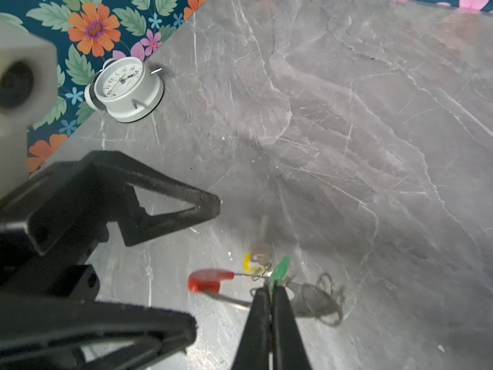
- the alarm clock width: 12.3 cm
